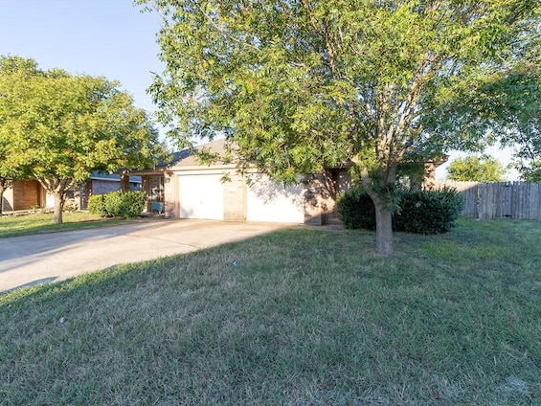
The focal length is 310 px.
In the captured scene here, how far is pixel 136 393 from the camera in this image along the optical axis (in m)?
2.47

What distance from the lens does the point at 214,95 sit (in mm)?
5461

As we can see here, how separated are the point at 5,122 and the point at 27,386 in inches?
520

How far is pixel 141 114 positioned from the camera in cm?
1356

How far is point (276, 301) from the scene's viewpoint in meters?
4.19

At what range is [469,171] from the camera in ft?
70.9

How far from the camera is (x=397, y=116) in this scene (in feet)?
20.0

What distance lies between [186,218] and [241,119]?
1147 centimetres

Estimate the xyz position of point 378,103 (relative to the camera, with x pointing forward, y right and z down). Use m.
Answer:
(5.90, 2.04, -1.87)

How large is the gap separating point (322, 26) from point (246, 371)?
522 centimetres

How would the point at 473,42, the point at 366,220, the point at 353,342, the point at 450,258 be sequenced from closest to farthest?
the point at 353,342 < the point at 473,42 < the point at 450,258 < the point at 366,220

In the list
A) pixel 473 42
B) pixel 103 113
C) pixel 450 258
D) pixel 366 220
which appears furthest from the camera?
pixel 103 113

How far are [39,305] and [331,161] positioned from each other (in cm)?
444

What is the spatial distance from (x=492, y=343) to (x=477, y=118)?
3182 millimetres

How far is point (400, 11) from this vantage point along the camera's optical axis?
3853 mm

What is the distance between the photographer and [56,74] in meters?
16.1

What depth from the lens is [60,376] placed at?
271 cm

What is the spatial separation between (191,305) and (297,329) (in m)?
1.49

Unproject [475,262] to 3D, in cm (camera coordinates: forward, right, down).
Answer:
(607, 399, 116)

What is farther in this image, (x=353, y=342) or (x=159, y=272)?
(x=159, y=272)

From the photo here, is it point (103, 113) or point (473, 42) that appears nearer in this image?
point (473, 42)

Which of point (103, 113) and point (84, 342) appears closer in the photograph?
point (84, 342)

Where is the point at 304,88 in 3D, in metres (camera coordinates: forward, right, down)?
(4.61, 0.49, -1.68)
